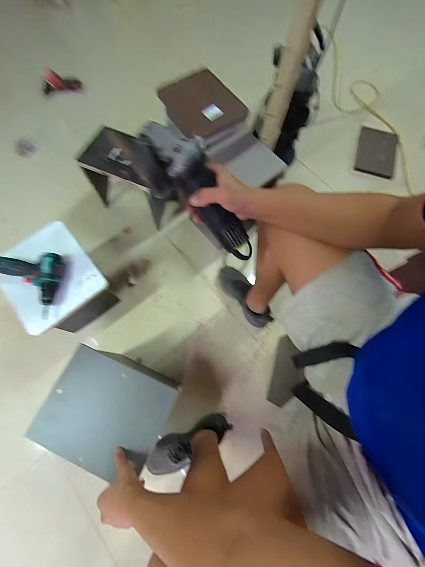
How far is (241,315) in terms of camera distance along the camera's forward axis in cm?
92.4

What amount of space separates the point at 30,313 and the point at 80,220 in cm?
65.0

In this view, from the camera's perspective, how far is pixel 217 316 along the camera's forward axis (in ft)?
3.029

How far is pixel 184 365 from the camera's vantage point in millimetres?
854

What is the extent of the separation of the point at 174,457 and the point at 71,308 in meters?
0.557

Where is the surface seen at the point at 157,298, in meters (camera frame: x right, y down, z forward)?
(-0.232, 0.069, 0.949)

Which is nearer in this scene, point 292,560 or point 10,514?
point 292,560

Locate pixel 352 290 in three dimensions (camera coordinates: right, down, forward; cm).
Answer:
(26.8, 1.5, 45.2)

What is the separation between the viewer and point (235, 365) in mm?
875

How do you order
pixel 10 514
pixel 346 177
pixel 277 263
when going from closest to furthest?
pixel 277 263, pixel 10 514, pixel 346 177

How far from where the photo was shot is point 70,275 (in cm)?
69.4

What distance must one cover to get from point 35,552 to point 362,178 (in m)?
2.006

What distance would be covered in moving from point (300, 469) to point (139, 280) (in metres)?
0.820

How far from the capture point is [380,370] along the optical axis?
0.312m

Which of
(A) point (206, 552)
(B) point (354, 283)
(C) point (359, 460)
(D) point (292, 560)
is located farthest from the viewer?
(B) point (354, 283)

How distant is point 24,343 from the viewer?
847mm

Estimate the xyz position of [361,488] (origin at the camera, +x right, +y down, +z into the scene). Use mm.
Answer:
(224, 311, 337)

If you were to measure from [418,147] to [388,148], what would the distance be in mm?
193

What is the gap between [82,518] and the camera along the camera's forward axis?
2.324 ft

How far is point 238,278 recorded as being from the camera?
91.9 cm

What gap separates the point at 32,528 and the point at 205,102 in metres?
1.571

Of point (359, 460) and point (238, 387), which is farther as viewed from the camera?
point (238, 387)

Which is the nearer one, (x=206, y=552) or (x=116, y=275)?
(x=206, y=552)
